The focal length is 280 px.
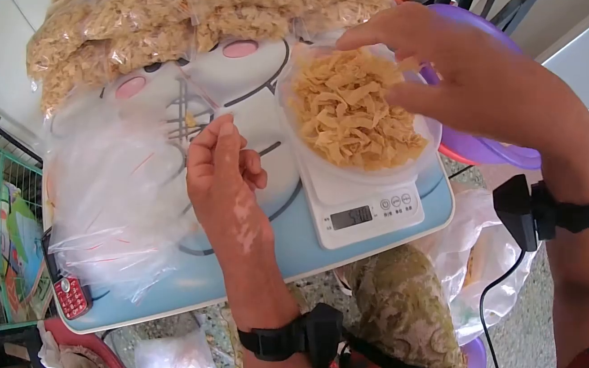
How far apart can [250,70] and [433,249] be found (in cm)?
45.3

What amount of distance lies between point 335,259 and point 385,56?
0.725 feet

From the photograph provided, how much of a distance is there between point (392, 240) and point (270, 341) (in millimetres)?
180

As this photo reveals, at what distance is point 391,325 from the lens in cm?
33.6

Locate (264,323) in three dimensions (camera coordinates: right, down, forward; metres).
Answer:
(-0.030, 0.128, 0.233)

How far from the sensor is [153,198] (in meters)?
0.288

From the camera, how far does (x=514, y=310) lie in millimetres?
796

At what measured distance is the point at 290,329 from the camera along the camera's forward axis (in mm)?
240

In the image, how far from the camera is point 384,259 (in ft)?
1.156

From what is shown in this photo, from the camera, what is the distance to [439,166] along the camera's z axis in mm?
355

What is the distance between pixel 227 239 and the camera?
0.218 m

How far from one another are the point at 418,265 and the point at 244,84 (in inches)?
13.45

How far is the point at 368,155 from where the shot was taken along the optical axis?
0.262 metres

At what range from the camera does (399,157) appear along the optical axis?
0.831 feet

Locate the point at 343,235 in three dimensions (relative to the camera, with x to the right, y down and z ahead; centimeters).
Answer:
(5.3, 5.5, 29.3)

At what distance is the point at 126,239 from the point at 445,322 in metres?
0.448

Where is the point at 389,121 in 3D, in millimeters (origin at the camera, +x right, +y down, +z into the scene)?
(89, -61, 249)
